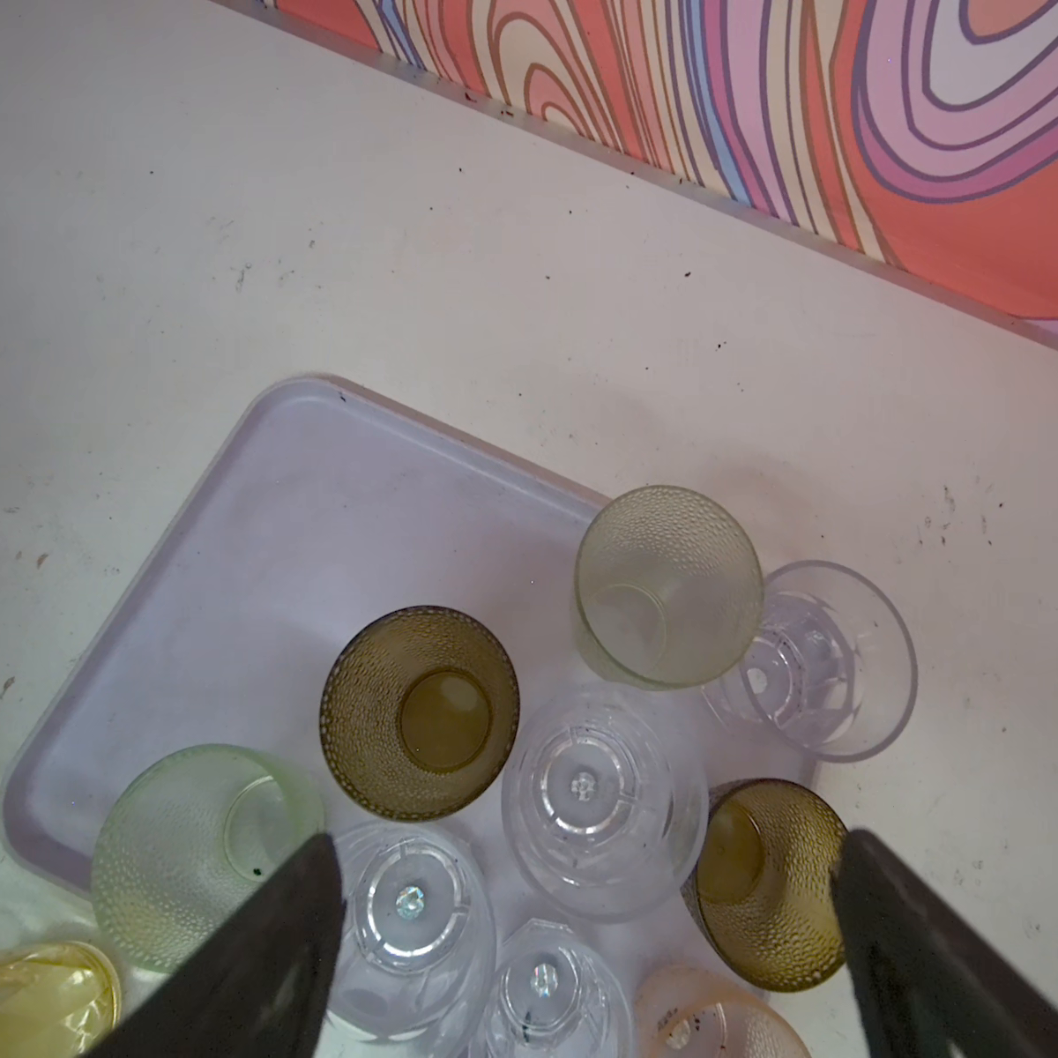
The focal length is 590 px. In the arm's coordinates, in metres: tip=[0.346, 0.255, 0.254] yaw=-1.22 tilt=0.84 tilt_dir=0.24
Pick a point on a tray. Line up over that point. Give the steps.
Tray: at (353, 512)
Spot straight below the gripper: (533, 805)
Offset right in the image ≈ -0.114 m
Offset up in the image ≈ 0.148 m
Image right, in the arm's axes = (cos(yaw), sin(yaw)) = (cos(-1.22), sin(-1.22)) = (0.344, -0.939)
Image up, in the arm's axes = (-sin(yaw), cos(yaw)) = (0.939, 0.344)
Move = offset right × image right + offset up × image up = -0.114 × (0.344, -0.939) + 0.148 × (0.939, 0.344) = (0.100, 0.158) m
New position = tip + move = (0.346, 0.255) + (0.100, 0.158) = (0.446, 0.413) m
Distance to move = √(0.100² + 0.158²) = 0.187 m
Lined up already (within 0.02 m)? 0.187 ≥ 0.02, so no
